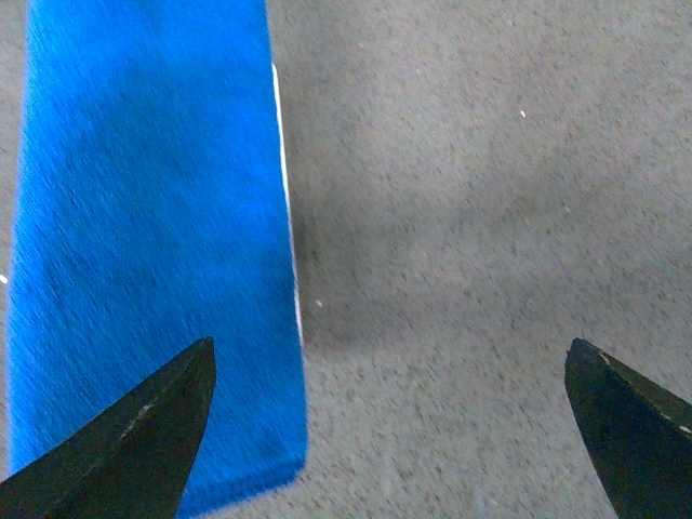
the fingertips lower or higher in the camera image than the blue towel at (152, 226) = lower
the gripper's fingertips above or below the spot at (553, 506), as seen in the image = above
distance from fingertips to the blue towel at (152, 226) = 12 centimeters
